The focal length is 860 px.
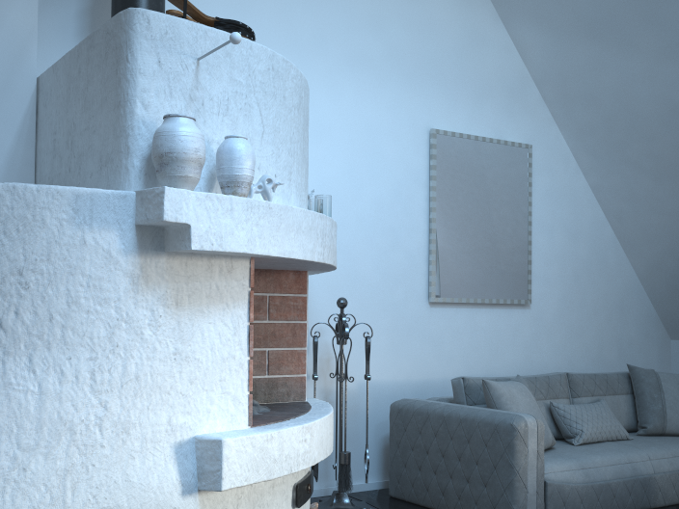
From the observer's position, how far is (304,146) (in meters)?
4.22

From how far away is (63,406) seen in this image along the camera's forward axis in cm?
300

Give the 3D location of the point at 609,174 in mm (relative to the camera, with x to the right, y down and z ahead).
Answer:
(2055, -611, 6631)

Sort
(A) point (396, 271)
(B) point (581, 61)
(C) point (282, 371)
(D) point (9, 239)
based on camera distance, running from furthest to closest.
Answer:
(B) point (581, 61)
(A) point (396, 271)
(C) point (282, 371)
(D) point (9, 239)

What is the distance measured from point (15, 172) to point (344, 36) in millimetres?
2363

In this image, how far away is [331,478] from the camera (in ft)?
17.5

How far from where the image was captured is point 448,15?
19.9 ft

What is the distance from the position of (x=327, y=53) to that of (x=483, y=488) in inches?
111

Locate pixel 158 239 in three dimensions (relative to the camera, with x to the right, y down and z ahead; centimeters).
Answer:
(-70, -6, 327)

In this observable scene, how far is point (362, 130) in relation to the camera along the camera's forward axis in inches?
221

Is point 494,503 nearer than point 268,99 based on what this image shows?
No

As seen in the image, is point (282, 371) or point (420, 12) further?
point (420, 12)

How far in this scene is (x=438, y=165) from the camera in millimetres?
5915

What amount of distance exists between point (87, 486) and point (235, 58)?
1823mm

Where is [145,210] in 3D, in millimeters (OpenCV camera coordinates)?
(-724, -163, 3174)

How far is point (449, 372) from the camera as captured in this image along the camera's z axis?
593 cm

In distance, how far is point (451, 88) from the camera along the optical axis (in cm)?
607

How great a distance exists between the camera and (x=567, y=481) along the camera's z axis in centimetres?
471

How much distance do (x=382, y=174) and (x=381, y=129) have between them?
0.30m

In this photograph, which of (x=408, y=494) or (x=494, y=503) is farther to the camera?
(x=408, y=494)

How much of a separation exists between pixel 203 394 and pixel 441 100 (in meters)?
3.33

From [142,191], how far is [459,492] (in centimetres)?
262

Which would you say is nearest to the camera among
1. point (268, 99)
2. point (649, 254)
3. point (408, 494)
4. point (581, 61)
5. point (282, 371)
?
point (268, 99)
